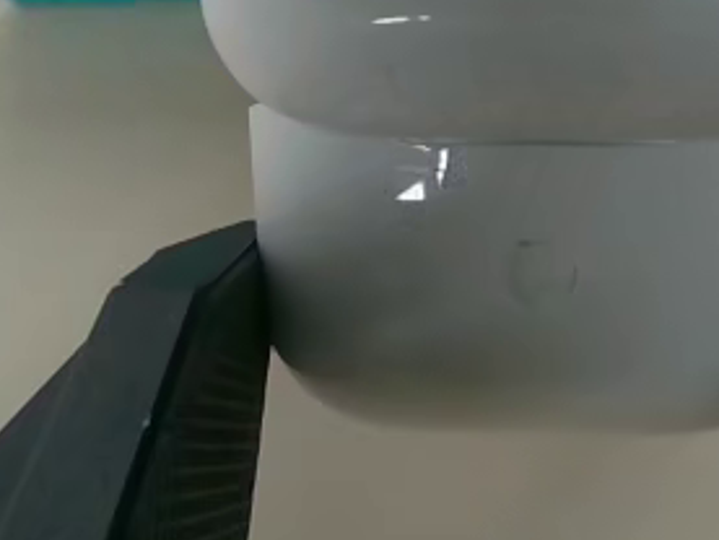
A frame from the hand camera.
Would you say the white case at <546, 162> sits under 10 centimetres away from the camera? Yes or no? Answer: yes
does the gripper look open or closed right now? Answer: it looks at least partly open, with its dark finger against the side of a white object, though only one finger is in view.
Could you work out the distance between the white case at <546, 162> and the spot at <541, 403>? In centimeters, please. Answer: 2.0
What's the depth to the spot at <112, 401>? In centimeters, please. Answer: 6.9
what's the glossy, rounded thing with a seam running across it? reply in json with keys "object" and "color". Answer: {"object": "rounded case with a lid", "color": "white"}
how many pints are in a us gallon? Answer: 8 pints
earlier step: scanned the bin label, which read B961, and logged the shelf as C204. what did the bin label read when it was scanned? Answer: the bin label read B961.
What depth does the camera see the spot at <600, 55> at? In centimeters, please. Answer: 7.4
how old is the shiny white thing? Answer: can't tell from the photo
